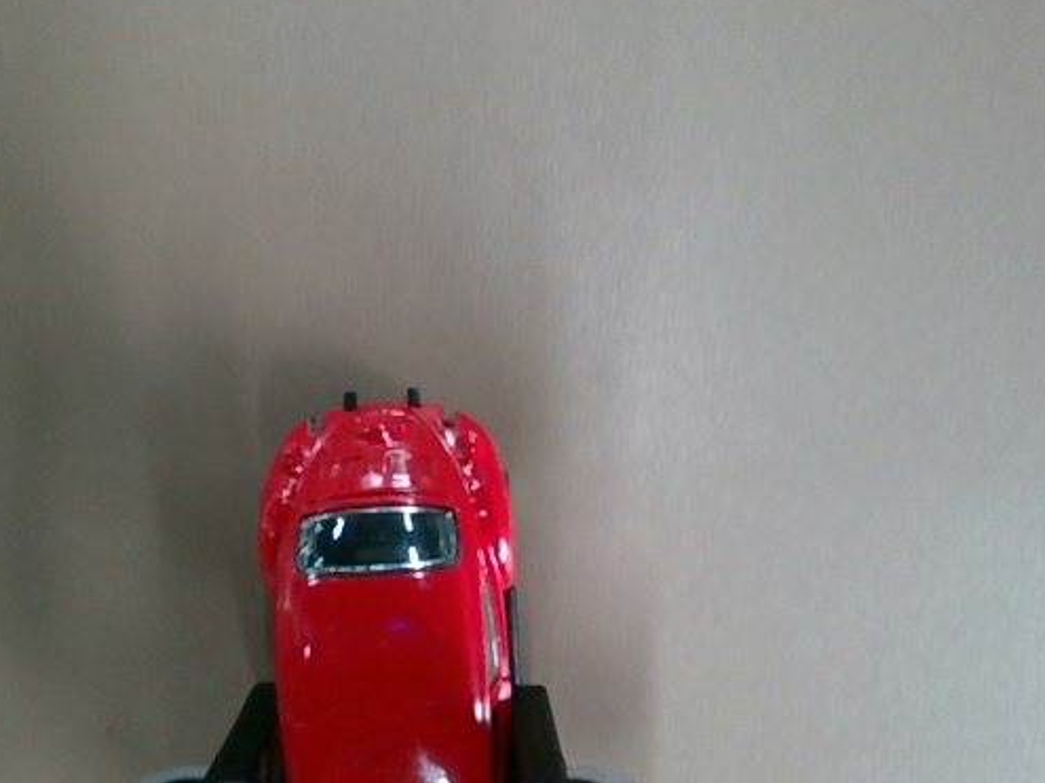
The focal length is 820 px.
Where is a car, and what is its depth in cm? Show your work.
Position in the image: (385, 501)
Edge pixels: (276, 658), (517, 650)
Apparent span = √((517 - 276)² + (658 - 650)²) = 241 px
Actual span ≈ 4.0 cm
Depth = focal length × actual span / apparent span = 820 × 4.0 / 241 = 13.6 cm
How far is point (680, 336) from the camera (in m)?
0.15
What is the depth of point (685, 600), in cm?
15.3
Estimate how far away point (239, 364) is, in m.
0.15
